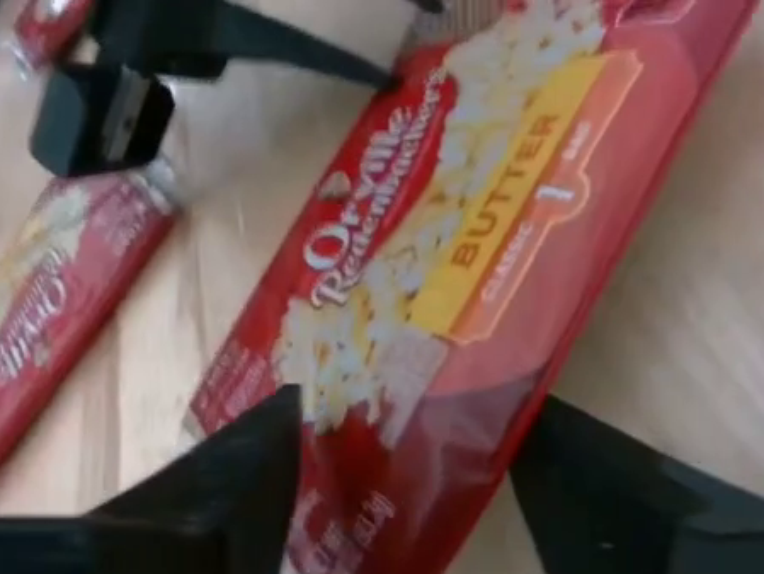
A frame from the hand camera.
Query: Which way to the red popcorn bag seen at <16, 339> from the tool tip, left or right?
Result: left
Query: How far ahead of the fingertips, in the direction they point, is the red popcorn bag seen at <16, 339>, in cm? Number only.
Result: 12.1
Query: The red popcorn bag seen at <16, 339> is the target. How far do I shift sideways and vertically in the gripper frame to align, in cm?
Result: left 15.4, down 4.0
